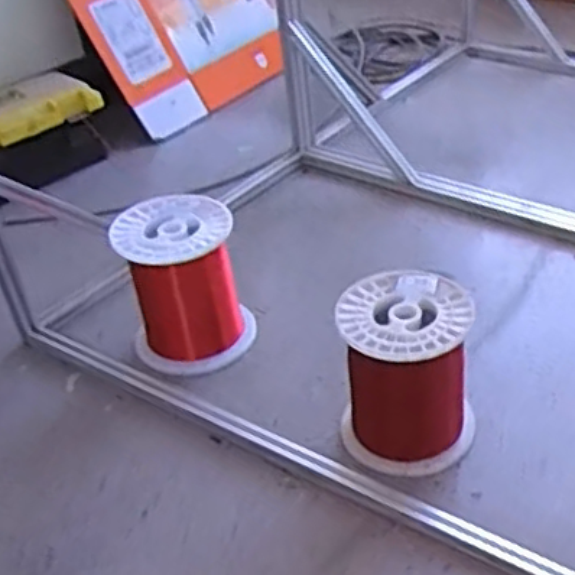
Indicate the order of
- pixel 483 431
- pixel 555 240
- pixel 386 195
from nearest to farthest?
1. pixel 483 431
2. pixel 555 240
3. pixel 386 195

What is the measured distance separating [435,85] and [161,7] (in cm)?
72.7

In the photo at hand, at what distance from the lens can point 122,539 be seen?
1.202 m

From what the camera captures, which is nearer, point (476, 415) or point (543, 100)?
point (476, 415)

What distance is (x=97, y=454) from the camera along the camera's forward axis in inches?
52.91

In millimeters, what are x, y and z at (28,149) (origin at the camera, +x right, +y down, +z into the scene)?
(-556, -294, 1957)

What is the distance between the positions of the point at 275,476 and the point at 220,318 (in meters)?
0.326

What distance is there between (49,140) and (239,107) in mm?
541

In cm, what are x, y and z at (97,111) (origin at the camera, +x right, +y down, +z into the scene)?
(-42.8, -39.8, 205.2)

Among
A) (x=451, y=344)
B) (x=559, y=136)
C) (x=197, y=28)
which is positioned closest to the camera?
(x=451, y=344)

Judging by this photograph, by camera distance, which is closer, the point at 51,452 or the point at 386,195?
the point at 51,452

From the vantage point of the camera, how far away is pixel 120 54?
216.8 cm

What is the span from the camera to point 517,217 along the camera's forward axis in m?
1.712

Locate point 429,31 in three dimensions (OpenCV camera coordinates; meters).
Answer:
(0.440, -0.778, 2.585)

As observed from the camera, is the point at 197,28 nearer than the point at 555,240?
No

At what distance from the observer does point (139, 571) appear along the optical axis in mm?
1142

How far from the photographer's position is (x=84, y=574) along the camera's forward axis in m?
1.157

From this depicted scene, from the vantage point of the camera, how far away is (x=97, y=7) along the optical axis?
2.096m

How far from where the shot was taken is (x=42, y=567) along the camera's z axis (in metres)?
1.181

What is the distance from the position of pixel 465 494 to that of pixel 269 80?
1.473 meters

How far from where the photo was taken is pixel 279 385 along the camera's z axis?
1.409m

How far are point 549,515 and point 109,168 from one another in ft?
4.632

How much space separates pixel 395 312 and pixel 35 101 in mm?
1105
